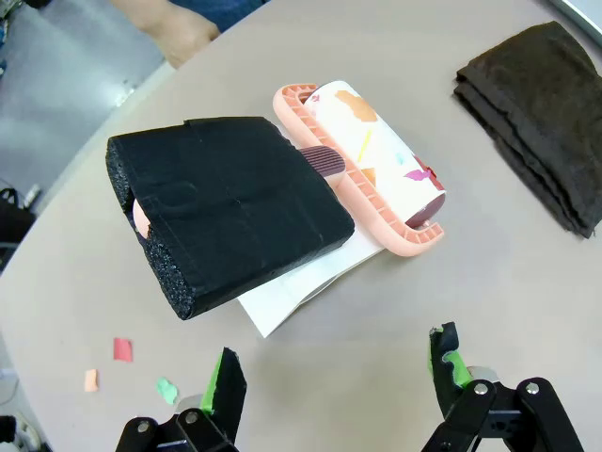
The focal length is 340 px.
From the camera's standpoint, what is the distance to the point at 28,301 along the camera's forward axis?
293mm

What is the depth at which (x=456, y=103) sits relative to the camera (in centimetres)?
24.7

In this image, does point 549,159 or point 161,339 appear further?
point 161,339

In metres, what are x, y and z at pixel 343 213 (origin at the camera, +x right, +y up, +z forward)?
(0.019, 0.008, 0.152)

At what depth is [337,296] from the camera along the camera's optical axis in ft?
0.779

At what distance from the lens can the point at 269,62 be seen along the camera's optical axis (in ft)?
0.931

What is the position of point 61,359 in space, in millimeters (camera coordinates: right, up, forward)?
(-245, -131, 272)

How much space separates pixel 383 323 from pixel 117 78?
4.568ft

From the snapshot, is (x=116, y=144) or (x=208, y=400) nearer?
(x=208, y=400)

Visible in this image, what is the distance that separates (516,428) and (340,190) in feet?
0.486

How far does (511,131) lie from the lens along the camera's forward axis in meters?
0.224

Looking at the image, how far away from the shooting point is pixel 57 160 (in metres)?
1.203

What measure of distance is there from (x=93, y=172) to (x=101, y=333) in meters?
0.160

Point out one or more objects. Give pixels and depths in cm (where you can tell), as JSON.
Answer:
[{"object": "white sheet", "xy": [301, 287]}, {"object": "lint roller", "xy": [376, 155], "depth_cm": 19.3}]

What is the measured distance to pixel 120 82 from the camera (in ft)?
3.837

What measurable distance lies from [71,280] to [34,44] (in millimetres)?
1117

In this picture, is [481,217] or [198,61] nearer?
[481,217]

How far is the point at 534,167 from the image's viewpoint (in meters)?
0.217
